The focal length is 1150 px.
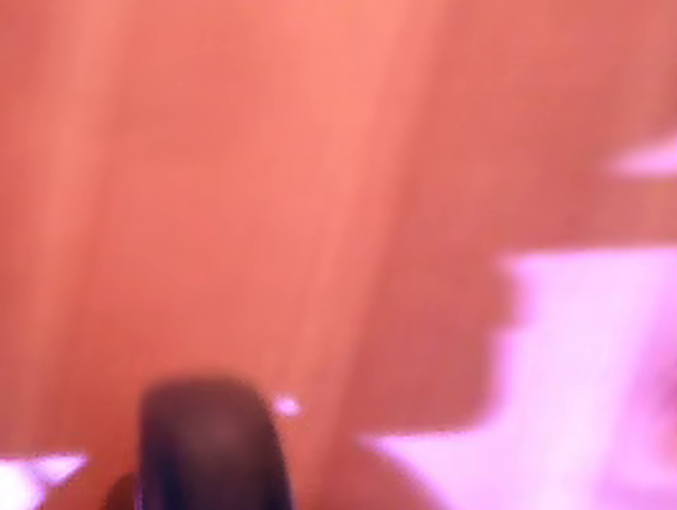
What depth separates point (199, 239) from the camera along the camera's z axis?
0.604ft

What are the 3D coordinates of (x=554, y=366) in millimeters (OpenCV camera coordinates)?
(37, 20, 206)

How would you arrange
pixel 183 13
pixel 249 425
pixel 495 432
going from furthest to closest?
pixel 495 432
pixel 183 13
pixel 249 425

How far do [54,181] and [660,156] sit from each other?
0.101 meters

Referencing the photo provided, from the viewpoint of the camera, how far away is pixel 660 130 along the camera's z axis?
202 mm

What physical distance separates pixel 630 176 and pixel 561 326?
28mm

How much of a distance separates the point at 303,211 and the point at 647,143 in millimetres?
60

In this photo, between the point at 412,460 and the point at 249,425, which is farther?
the point at 412,460

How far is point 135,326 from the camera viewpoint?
0.602 ft

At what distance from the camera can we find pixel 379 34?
0.187 m

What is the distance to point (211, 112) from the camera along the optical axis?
0.182 m

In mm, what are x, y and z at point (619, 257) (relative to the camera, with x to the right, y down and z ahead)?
(48, 1, 205)

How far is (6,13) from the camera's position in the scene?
17.1 cm

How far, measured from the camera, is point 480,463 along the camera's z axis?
0.675 feet

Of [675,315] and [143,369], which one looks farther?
[675,315]

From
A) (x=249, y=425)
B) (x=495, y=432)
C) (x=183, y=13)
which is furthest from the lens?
(x=495, y=432)

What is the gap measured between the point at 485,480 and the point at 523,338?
1.04 inches

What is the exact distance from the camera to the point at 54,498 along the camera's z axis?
18.6 centimetres

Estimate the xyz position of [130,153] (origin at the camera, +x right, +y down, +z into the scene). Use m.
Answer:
(-0.032, -0.016, 0.179)

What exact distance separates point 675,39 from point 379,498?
0.298 ft

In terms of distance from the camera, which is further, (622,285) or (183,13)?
(622,285)

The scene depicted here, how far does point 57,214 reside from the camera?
0.177m

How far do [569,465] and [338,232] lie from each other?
0.203 feet
